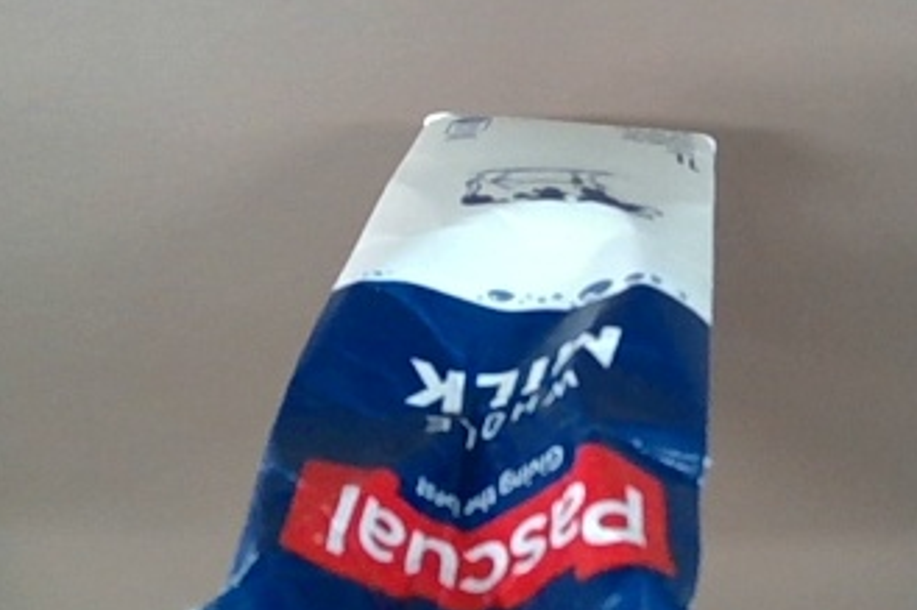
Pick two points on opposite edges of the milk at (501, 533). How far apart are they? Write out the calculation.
Real span: about 5.3 cm
Opposite edges: (243, 533), (698, 533)
Apparent span = 698 - 243 = 455 px
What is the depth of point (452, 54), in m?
0.329
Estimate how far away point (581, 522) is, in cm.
12.5
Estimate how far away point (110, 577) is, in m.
0.394
